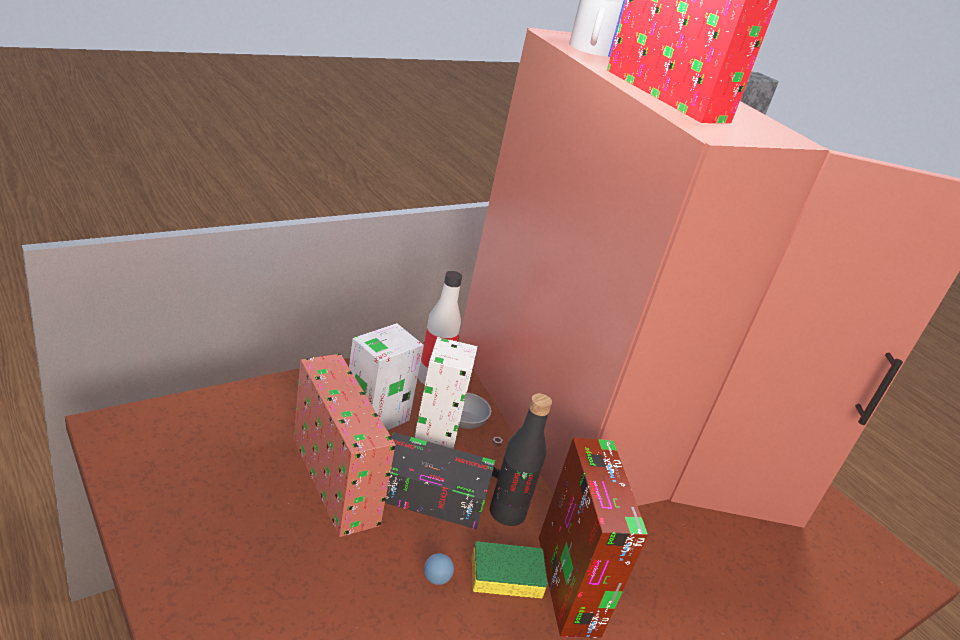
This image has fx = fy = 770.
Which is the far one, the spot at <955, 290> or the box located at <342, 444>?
The spot at <955, 290> lies farther out.
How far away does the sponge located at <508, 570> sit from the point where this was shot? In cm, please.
109.8 cm, roughly.
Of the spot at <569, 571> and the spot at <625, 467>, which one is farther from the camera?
The spot at <625, 467> sits farther back.
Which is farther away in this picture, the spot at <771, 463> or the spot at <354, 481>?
The spot at <771, 463> is further away.
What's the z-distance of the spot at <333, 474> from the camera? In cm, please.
111.6 cm, roughly.
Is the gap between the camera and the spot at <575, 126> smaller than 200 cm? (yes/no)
Yes
